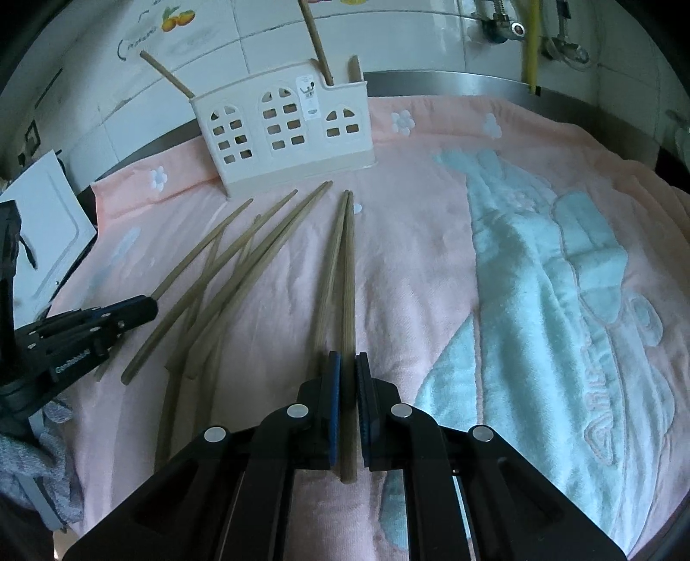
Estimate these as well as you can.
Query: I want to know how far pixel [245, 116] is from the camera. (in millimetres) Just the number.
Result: 223
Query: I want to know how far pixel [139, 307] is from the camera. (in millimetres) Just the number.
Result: 153
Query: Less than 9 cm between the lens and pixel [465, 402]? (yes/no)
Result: no
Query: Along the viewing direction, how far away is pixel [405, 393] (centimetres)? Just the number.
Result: 11.6
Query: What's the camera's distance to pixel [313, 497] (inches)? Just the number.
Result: 3.5
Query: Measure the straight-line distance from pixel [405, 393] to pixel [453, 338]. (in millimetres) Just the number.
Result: 41
